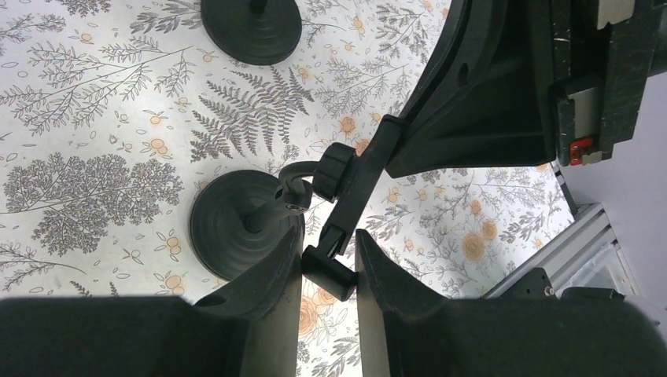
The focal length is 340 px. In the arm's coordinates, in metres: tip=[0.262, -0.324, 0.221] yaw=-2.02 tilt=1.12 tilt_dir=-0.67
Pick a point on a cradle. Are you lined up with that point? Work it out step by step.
Cradle: pixel (355, 184)
Spot straight below the gripper: (330, 234)
Gap right in the image ≈ 0.007 m
Gap up in the image ≈ 0.021 m
Image right, in the arm's axes = (cos(yaw), sin(yaw)) = (cos(-2.02), sin(-2.02)) = (-0.434, -0.901)
Image up, in the arm's axes = (-sin(yaw), cos(yaw)) = (0.901, -0.434)
Move = gap right × image right + gap up × image up = 0.007 × (-0.434, -0.901) + 0.021 × (0.901, -0.434) = (0.016, -0.015) m
New position = tip + move = (0.262, -0.324) + (0.016, -0.015) = (0.278, -0.339) m
Distance to move = √(0.016² + (-0.015)²) = 0.022 m
Lined up (within 0.02 m)? 0.022 ≥ 0.02, so no
